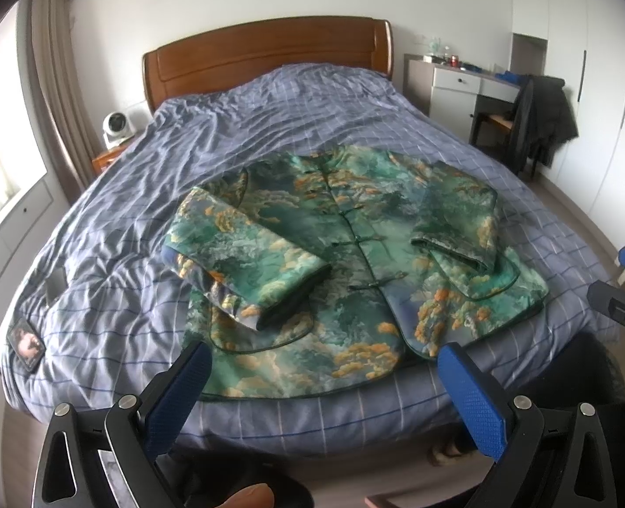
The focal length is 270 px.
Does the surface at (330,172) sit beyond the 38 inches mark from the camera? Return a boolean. False
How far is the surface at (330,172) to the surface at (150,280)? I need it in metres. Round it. I'd say 0.46 metres.
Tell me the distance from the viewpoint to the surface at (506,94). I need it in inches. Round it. Somewhere near 60 inches.
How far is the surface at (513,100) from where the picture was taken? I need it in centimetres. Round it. It's 155 centimetres away.
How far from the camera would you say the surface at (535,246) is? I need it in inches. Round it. The camera is 17 inches from the surface at (535,246).
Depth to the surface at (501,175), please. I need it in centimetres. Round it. It's about 63 centimetres away.
